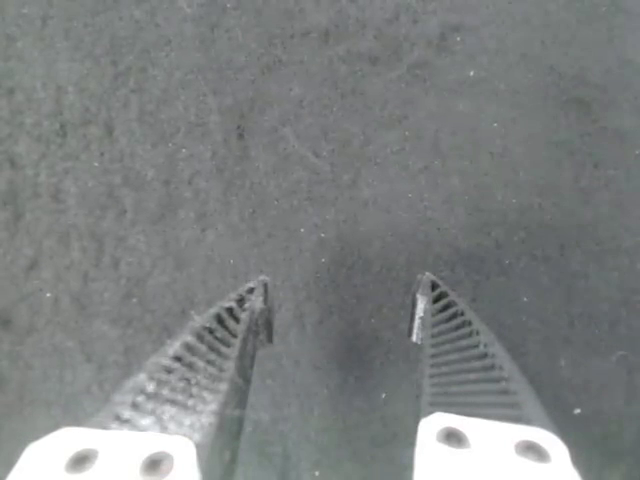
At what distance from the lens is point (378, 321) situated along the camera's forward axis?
149 mm

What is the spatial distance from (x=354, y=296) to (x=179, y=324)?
0.059 meters

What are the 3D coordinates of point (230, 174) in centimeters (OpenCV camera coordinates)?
(-3.0, -2.1, 16.0)

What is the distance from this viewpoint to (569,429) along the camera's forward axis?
14.1cm

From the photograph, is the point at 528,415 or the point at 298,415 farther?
the point at 298,415

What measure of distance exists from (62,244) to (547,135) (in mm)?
172

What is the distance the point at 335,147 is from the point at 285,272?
4.7cm

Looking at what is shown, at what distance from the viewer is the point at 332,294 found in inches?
5.95

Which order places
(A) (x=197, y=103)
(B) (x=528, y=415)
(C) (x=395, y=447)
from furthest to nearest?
(A) (x=197, y=103) → (C) (x=395, y=447) → (B) (x=528, y=415)

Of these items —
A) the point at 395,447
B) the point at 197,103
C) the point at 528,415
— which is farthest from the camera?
the point at 197,103

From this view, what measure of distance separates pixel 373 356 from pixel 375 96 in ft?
0.294

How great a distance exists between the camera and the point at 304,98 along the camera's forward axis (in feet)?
0.535

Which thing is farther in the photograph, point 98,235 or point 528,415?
point 98,235

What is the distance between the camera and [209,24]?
17.0 centimetres

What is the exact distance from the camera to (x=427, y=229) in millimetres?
153

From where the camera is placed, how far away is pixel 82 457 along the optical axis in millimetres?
69

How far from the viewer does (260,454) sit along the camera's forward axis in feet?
0.474

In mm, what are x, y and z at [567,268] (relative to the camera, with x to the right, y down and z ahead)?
(83, 12, 149)

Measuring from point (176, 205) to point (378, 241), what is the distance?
7.1 cm

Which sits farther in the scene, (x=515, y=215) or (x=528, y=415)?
(x=515, y=215)

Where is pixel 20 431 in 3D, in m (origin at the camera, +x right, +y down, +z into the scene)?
(-0.098, 0.066, 0.150)

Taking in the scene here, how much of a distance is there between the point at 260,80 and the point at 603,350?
0.146 metres

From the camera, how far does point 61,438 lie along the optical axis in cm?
7.1
